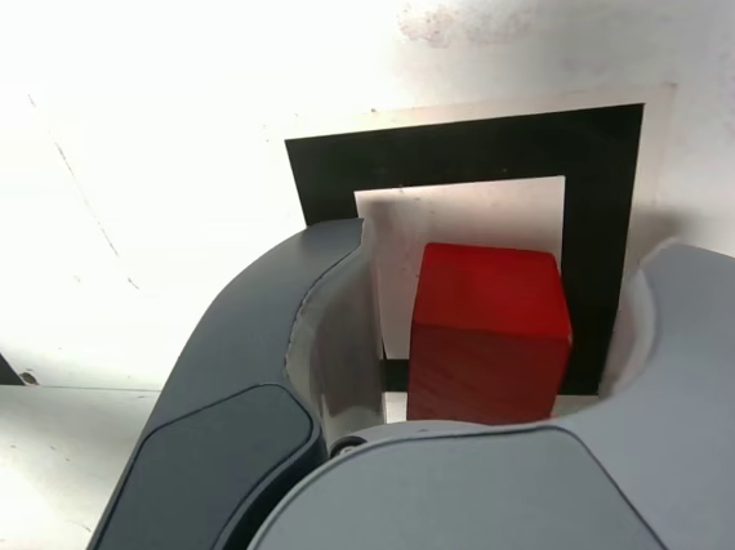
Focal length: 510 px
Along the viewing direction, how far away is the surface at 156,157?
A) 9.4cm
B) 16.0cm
B) 16.0cm

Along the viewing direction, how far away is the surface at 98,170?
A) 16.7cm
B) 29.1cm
A) 16.7cm

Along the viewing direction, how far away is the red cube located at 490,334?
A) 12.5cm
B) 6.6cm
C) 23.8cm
A) 12.5cm

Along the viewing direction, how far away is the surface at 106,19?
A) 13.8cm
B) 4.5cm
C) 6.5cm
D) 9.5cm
A) 13.8cm

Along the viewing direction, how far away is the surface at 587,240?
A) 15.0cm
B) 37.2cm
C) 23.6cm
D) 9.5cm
A) 15.0cm

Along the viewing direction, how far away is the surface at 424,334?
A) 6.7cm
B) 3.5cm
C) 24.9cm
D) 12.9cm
D) 12.9cm

